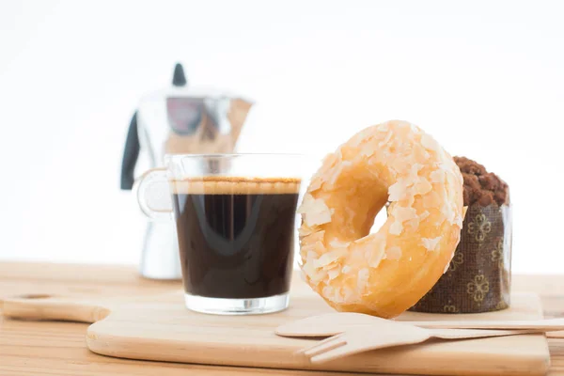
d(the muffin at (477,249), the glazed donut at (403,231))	66 millimetres
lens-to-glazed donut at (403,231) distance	447 millimetres
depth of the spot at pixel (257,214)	501 millimetres
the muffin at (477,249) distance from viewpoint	495 millimetres
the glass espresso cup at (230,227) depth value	500 millimetres
